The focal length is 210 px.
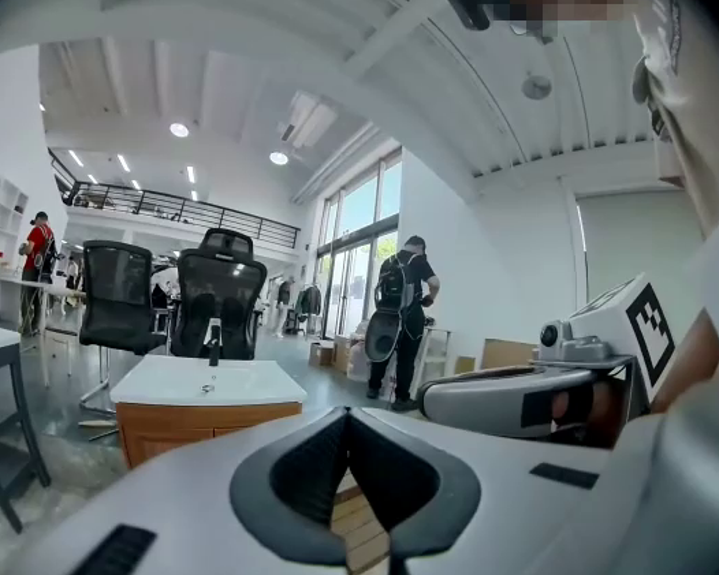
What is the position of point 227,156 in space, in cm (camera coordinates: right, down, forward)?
(-376.2, -396.5, 490.0)

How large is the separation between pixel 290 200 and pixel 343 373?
567.9 centimetres

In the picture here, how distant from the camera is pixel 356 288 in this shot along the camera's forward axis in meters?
4.61

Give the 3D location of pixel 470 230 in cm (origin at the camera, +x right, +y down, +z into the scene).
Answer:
(136.9, -72.0, 238.4)

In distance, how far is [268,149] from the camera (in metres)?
5.22

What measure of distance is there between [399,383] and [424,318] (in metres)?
0.61

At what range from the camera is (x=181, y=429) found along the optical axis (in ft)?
1.25

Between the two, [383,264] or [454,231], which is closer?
[383,264]

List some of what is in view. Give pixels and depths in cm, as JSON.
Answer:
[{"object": "backpack", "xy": [399, 314], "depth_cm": 163.6}]

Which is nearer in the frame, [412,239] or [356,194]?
[412,239]

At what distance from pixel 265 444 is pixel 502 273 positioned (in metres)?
2.54

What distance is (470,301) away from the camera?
2.26 meters

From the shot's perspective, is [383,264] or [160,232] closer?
[383,264]

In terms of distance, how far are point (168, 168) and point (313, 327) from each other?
615.3cm

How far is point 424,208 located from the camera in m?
3.00

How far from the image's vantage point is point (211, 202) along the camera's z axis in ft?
15.98

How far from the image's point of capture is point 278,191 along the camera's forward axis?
19.428 feet

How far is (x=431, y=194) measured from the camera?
115.09 inches
